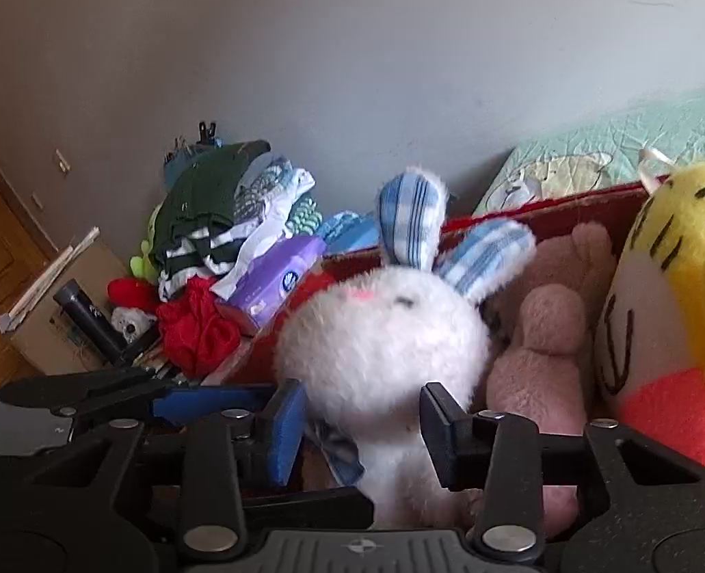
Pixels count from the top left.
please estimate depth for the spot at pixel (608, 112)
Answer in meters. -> 0.568 m
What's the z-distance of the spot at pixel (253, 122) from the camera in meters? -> 0.926 m
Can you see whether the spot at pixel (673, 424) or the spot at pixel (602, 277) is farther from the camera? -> The spot at pixel (602, 277)
